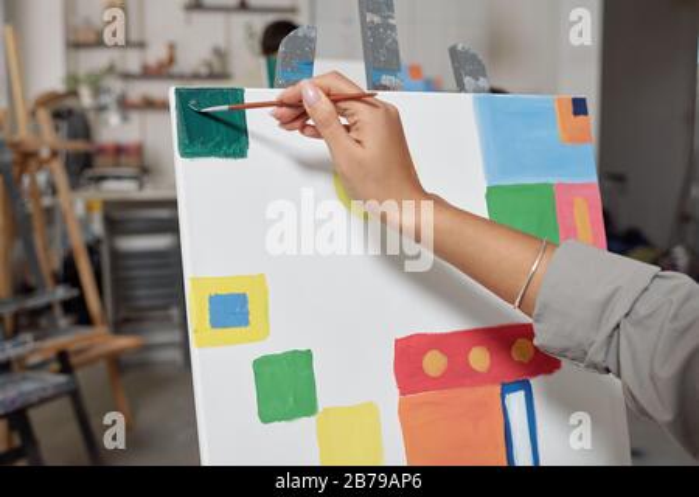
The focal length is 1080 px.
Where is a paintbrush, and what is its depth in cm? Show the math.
Position in the image: (278, 103)
Edge pixels: (191, 109), (378, 93)
Span in pixels = √((378 - 191)² + (109 - 93)²) = 188 px
Real span ≈ 16.8 cm
Depth = focal length · real span / span in pixels = 1080 · 16.8 / 188 = 96.5 cm
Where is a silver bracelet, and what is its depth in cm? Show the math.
Position in the image: (532, 274)
Edge pixels: (516, 309), (547, 241)
Span in pixels = √((547 - 516)² + (309 - 241)²) = 75 px
Real span ≈ 6.4 cm
Depth = focal length · real span / span in pixels = 1080 · 6.4 / 75 = 92.2 cm
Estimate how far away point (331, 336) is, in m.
1.041
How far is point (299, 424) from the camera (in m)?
1.019
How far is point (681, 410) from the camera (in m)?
0.868
